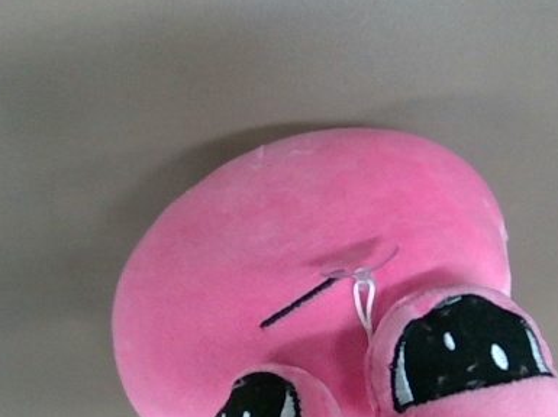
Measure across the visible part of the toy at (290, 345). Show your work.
Physical span ≈ 17.9 cm
Opposite edges: (133, 401), (508, 268)
Apparent span = √((508 − 133)² + (401 − 268)²) = 398 px
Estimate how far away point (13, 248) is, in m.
0.324
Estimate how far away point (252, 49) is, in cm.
28.6
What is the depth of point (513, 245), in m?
0.352
